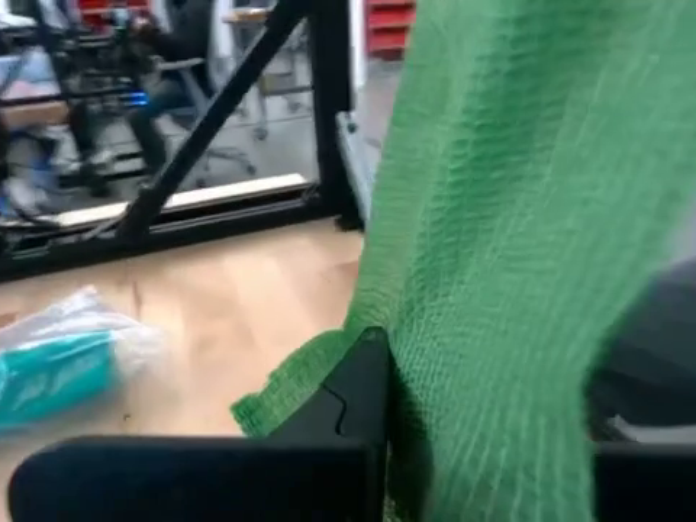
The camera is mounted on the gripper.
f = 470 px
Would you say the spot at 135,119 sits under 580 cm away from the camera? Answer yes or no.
yes
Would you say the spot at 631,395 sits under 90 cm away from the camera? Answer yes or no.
yes
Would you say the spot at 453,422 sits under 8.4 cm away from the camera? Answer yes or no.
yes
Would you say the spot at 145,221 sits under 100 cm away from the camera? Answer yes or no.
yes
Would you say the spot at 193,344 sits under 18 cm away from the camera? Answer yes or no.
no
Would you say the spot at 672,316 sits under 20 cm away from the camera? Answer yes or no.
no
